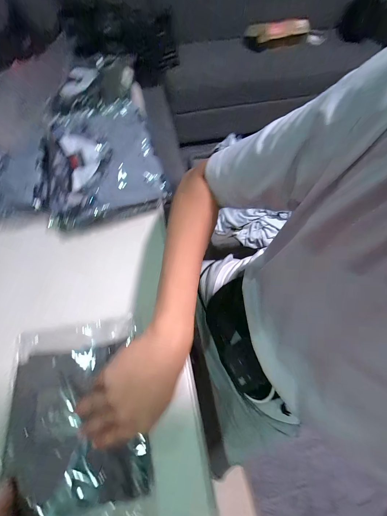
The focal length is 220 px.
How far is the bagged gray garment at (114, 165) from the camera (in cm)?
44.5
